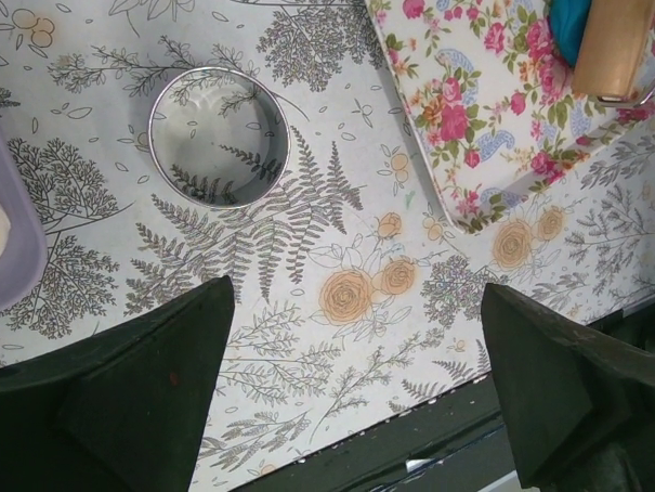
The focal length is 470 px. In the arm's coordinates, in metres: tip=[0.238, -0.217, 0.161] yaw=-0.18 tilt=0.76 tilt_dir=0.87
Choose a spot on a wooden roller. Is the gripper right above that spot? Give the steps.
Wooden roller: pixel (614, 44)
Spot straight below the gripper: (250, 215)
Offset right in the picture: about 0.232 m
Offset up in the picture: about 0.107 m
Picture right, in the arm's axes = (cos(yaw), sin(yaw)) = (cos(-0.18), sin(-0.18)) = (0.984, -0.179)
Picture up, in the arm's axes = (-sin(yaw), cos(yaw)) = (0.179, 0.984)
Move = offset right * picture right + offset up * picture up = 0.232 * (0.984, -0.179) + 0.107 * (0.179, 0.984) = (0.247, 0.064) m
Target = tip + move = (0.238, -0.217) + (0.247, 0.064) = (0.485, -0.153) m
Length of the move = sqrt(0.247^2 + 0.064^2) = 0.255 m
Lined up (within 0.02 m)? 0.255 >= 0.02, so no
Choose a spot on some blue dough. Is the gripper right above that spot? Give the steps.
Blue dough: pixel (568, 10)
Spot straight below the gripper: (250, 215)
Offset right in the picture: about 0.223 m
Offset up in the picture: about 0.133 m
Picture right, in the arm's axes = (cos(yaw), sin(yaw)) = (cos(-0.18), sin(-0.18)) = (0.984, -0.179)
Picture up, in the arm's axes = (-sin(yaw), cos(yaw)) = (0.179, 0.984)
Move = offset right * picture right + offset up * picture up = 0.223 * (0.984, -0.179) + 0.133 * (0.179, 0.984) = (0.243, 0.091) m
Target = tip + move = (0.238, -0.217) + (0.243, 0.091) = (0.481, -0.126) m
Length of the move = sqrt(0.243^2 + 0.091^2) = 0.259 m
Lined up (within 0.02 m)? 0.259 >= 0.02, so no
